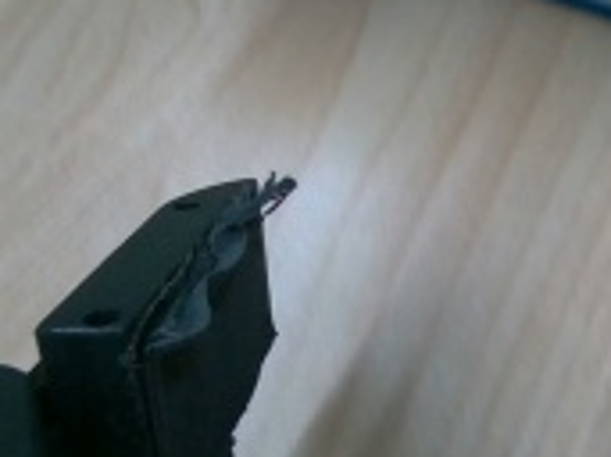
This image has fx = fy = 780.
Input: Seen from the camera, which is farther off, the point at (234, 37) or the point at (209, 405)? Reply in plain English.
Output: Of the two, the point at (234, 37) and the point at (209, 405), the farther is the point at (234, 37).
Input: Distance, the point at (62, 290) to the point at (294, 326)? Reply in plain English.
Output: The segment joining the point at (62, 290) and the point at (294, 326) has a length of 3.9 centimeters.
Input: How far off is the point at (105, 101) from the point at (44, 383)? Reply in plain English.
Output: The direct distance between the point at (44, 383) and the point at (105, 101) works out to 8.6 centimeters.
Input: Can you measure the point at (234, 37) to the point at (209, 405)? Reply in plain English.
Output: distance from the point at (234, 37) to the point at (209, 405) is roughly 9.0 centimeters
Input: Is the point at (155, 333) at less than 10 centimeters from the camera?
Output: Yes.
Input: Of the point at (44, 383) and the point at (62, 290), which is a longer way from the camera? Reply in plain English.
Output: Given the point at (44, 383) and the point at (62, 290), the farther one from the lens is the point at (62, 290).
